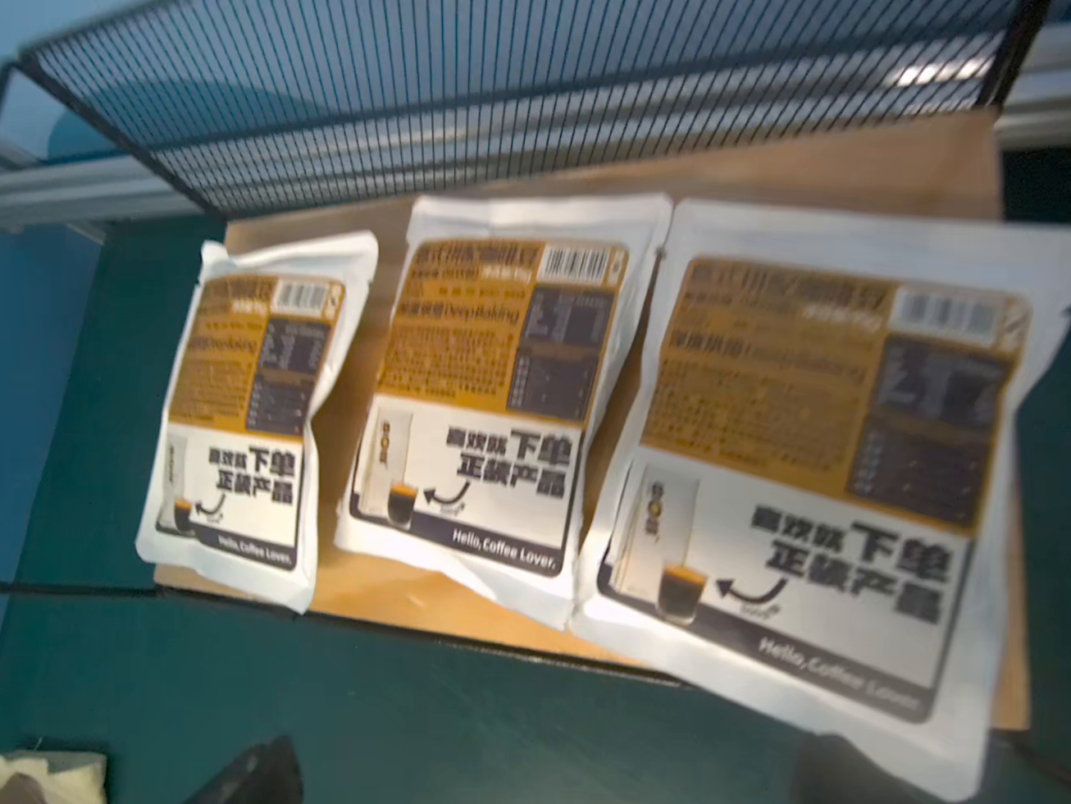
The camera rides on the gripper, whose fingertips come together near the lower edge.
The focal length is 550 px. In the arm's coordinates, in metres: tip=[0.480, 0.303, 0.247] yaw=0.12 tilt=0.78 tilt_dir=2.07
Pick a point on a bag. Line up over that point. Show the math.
Bag: at (280, 299)
Spot straight below the gripper: (678, 680)
Offset right in the image ≈ -0.110 m
Offset up in the image ≈ 0.131 m
Image right, in the arm's axes = (cos(yaw), sin(yaw)) = (cos(0.12), sin(0.12)) = (0.993, 0.120)
Image up, in the arm's axes = (-sin(yaw), cos(yaw)) = (-0.120, 0.993)
Move = offset right × image right + offset up × image up = -0.110 × (0.993, 0.120) + 0.131 × (-0.120, 0.993) = (-0.125, 0.117) m
Target = tip + move = (0.480, 0.303) + (-0.125, 0.117) = (0.355, 0.420) m
Length of the move = √((-0.125)² + 0.117²) = 0.171 m
Lined up to begin with (within 0.02 m)? 0.171 ≥ 0.02, so no
